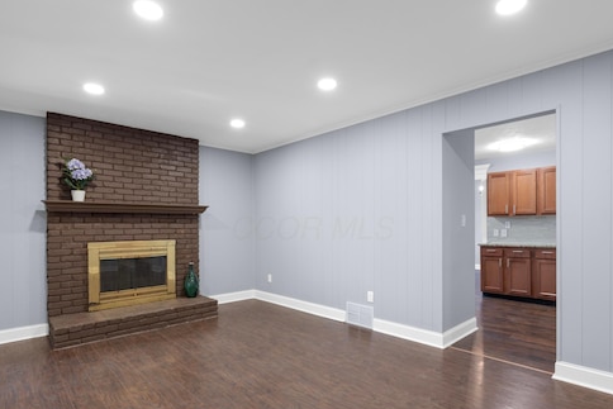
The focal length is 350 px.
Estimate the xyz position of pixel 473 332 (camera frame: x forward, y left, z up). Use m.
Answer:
(3.88, -1.90, -1.47)

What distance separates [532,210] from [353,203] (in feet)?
11.9

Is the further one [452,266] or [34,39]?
[452,266]

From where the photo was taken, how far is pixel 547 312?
474 cm

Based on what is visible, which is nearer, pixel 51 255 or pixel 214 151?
pixel 51 255

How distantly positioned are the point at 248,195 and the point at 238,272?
1306 millimetres

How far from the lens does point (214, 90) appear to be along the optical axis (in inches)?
137

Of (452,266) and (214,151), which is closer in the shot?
(452,266)

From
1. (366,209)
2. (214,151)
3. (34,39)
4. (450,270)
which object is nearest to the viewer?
(34,39)

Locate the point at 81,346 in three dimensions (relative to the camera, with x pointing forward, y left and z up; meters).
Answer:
(3.58, 2.32, -1.47)

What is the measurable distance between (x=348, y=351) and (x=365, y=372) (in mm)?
504

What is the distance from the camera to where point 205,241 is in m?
5.44

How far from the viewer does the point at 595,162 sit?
259cm

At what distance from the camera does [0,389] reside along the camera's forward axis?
2622mm

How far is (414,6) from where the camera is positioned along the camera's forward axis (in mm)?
2159

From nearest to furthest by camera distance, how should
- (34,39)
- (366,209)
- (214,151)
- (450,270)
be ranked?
(34,39) → (450,270) → (366,209) → (214,151)

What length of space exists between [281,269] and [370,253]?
176cm

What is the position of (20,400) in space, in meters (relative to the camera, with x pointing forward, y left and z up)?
(2.44, 2.02, -1.40)

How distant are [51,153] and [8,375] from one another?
2.37 metres

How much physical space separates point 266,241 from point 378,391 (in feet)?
11.6

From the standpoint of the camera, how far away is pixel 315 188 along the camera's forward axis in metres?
4.92

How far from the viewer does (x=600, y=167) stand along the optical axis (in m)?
2.57

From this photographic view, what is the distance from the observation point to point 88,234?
4258mm
